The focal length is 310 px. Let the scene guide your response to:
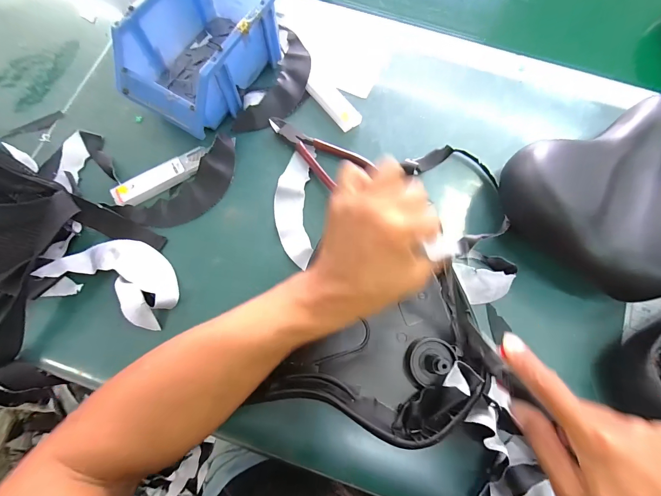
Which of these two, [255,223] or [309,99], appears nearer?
[255,223]

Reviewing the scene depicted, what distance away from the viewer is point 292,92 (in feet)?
1.243

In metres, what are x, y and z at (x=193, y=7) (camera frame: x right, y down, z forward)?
(-0.169, -0.296, 0.383)

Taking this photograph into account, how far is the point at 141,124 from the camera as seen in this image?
1.255ft

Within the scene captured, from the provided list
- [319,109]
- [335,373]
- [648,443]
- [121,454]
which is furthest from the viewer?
[319,109]

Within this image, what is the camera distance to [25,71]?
403mm

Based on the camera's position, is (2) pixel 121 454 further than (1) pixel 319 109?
No

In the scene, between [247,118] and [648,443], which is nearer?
[648,443]

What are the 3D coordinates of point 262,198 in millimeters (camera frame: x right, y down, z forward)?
(-76, -55, 347)

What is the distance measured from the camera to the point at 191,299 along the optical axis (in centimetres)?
32.1

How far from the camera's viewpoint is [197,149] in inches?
14.06

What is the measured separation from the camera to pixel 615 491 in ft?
0.516

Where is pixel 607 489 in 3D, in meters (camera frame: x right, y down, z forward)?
(0.142, 0.124, 0.160)

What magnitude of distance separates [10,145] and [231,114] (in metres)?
0.260

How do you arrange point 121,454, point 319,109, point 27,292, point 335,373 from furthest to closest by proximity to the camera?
point 319,109 > point 27,292 > point 335,373 > point 121,454

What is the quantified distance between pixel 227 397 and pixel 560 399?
214 mm

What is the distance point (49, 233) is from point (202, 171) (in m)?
0.148

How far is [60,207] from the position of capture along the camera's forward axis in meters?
0.292

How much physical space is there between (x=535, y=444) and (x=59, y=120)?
1.849ft

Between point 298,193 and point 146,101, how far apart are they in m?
0.202

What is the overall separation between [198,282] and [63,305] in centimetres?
13.4

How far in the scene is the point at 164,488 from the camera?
1.853ft

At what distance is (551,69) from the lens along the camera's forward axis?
1.346 feet
